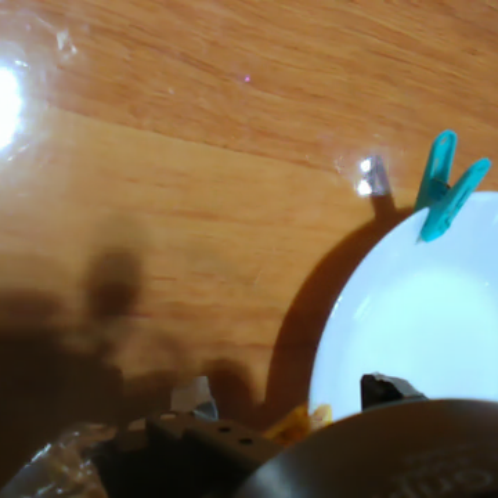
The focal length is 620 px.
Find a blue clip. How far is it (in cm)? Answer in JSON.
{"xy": [439, 198], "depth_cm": 29.5}
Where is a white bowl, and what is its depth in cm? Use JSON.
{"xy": [461, 323], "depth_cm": 35.5}
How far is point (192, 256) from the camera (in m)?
0.296
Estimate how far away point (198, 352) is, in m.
0.301
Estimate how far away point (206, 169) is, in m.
0.295
